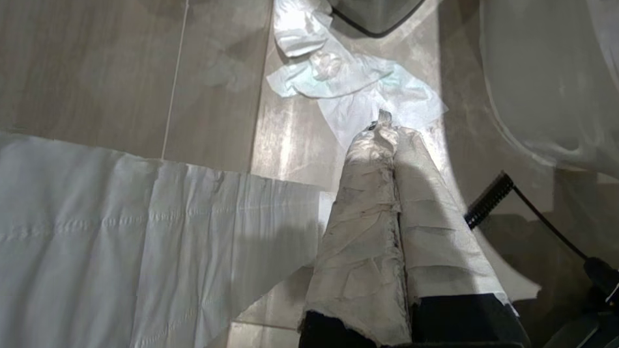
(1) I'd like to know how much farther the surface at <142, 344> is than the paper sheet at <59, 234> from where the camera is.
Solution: 2.2 inches
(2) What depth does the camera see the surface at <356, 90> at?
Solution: 25.6 inches
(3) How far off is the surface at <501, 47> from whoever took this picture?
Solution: 23.1 inches
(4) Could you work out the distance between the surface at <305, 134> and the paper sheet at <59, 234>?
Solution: 21.5 inches
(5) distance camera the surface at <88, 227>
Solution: 5.6 inches
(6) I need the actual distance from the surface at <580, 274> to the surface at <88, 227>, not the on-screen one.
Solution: 27.0 inches
